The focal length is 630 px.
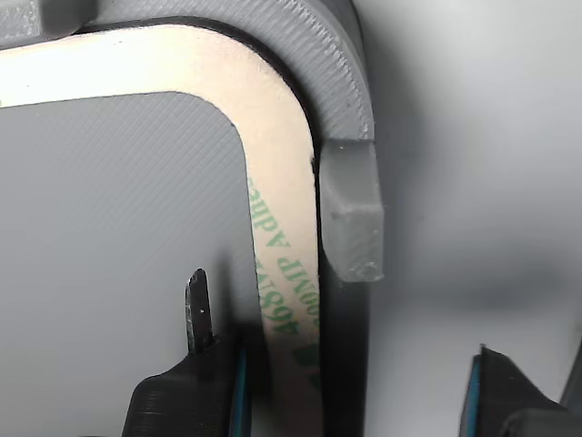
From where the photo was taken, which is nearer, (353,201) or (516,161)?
(353,201)

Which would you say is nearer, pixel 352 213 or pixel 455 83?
pixel 352 213

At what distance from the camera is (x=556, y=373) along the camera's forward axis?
192mm

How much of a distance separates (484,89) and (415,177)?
2.9 centimetres

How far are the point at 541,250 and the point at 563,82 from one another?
50mm

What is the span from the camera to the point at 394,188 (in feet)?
0.511

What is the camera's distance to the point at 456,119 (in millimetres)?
144

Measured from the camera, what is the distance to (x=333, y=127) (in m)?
0.101

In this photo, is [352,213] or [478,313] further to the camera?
[478,313]

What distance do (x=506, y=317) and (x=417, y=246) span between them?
4.0cm

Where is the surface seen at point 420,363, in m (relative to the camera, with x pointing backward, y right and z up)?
(-0.190, 0.037, -0.041)

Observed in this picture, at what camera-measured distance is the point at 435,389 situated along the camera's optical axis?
7.73 inches

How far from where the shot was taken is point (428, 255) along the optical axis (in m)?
0.167

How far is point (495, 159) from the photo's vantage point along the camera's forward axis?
15.0cm

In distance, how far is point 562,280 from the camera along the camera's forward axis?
0.558 ft

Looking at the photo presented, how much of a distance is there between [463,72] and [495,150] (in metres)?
0.023

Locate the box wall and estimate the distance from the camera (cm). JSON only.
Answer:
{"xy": [338, 73], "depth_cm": 9.6}

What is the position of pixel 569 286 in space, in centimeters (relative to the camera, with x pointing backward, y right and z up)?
(-17.1, 8.0, -1.6)
